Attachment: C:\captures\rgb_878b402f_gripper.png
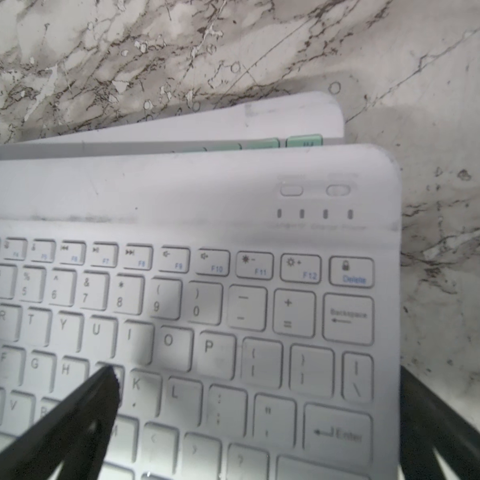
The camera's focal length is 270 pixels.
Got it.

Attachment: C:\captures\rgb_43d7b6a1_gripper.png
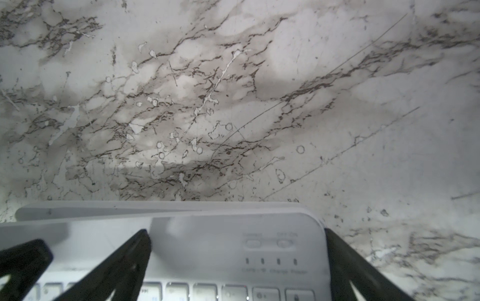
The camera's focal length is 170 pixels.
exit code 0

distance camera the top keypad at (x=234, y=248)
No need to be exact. 8 centimeters
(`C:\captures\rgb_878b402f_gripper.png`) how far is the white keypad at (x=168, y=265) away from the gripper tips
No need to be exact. 5 centimeters
